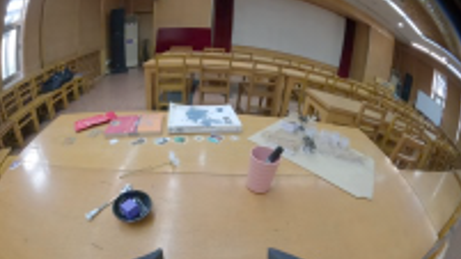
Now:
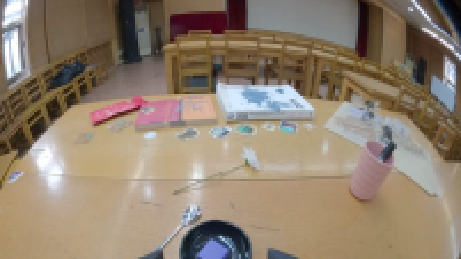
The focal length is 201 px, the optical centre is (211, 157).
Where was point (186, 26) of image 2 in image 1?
[171, 41]
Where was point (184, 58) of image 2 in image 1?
[164, 74]
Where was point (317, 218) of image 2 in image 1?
[208, 199]
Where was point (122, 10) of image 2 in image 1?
[113, 20]
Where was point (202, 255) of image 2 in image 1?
[123, 205]
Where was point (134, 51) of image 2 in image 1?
[120, 62]
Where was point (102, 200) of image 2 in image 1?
[76, 180]
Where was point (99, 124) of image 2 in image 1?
[81, 131]
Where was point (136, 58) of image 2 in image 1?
[122, 69]
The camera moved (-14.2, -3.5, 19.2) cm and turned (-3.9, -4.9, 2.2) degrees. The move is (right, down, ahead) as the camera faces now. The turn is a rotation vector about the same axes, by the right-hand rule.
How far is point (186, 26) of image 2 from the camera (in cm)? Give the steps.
Same point in image 1: (171, 41)
Lens distortion: too large to triangulate
Depth: about 472.5 cm
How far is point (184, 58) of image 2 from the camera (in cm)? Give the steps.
Same point in image 1: (164, 74)
Lens distortion: too large to triangulate
Depth: about 200.8 cm
